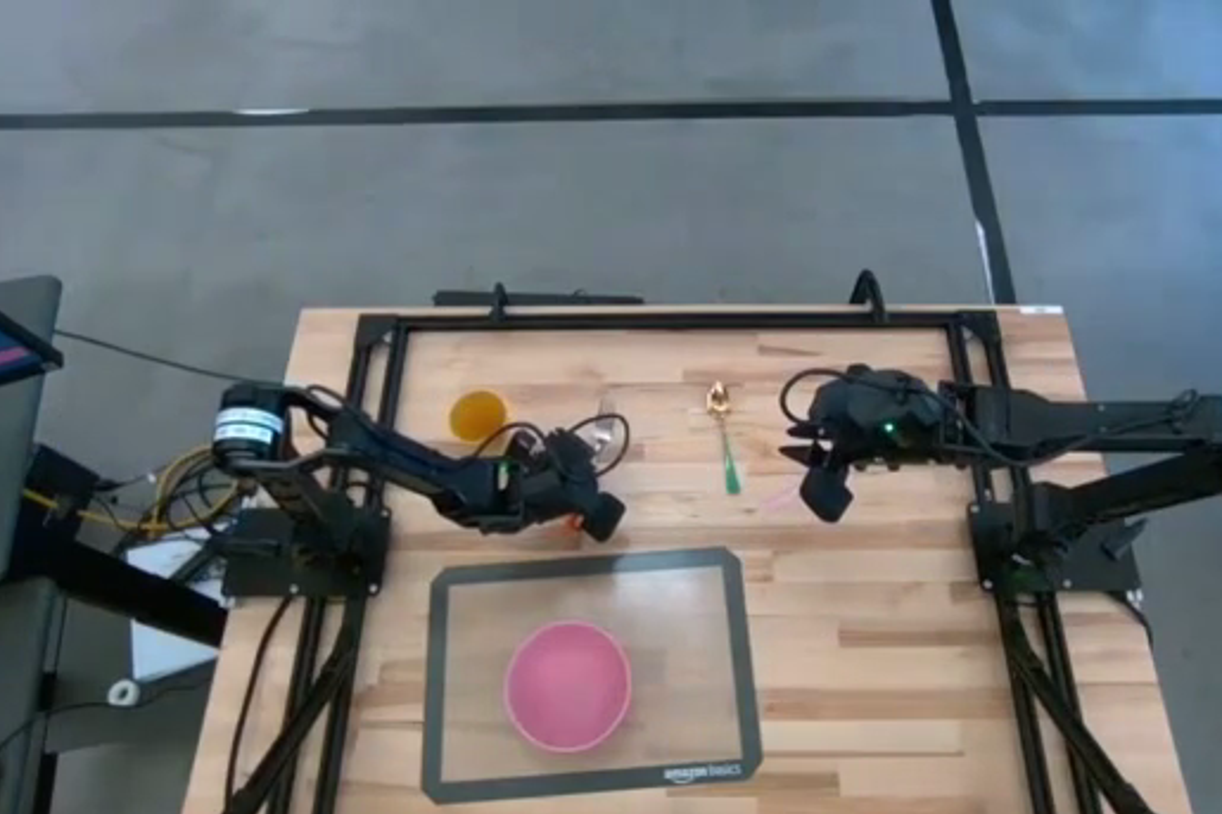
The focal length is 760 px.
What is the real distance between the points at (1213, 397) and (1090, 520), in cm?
23.1
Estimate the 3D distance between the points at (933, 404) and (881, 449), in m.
0.09
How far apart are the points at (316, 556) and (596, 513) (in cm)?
34.0
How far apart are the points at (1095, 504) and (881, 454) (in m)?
0.26
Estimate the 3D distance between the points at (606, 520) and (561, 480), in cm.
12.0
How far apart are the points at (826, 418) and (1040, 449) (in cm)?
20.5
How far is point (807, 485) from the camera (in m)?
0.82
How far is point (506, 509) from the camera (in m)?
0.84
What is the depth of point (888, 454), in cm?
80.6
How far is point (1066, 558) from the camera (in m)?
0.93
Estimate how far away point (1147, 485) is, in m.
0.80
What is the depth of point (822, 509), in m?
0.83
